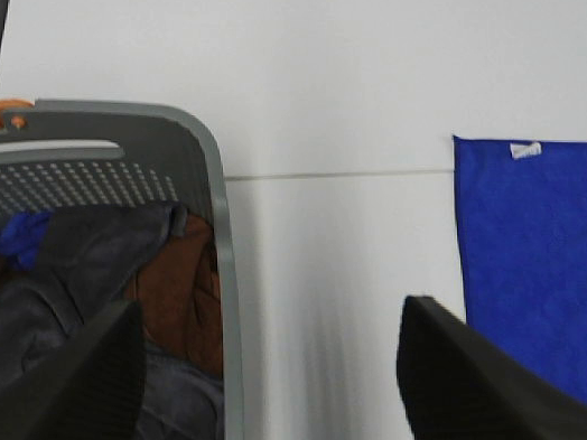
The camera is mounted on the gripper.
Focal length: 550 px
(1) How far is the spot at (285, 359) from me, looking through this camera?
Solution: ~19 inches.
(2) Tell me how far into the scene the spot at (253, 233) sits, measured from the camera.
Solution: ~21 inches.
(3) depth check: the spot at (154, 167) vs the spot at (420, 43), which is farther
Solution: The spot at (420, 43).
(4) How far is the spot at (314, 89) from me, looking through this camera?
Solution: ~23 inches.
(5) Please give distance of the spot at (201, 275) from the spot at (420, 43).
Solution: ~14 inches.
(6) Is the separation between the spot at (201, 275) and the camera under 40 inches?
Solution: Yep.
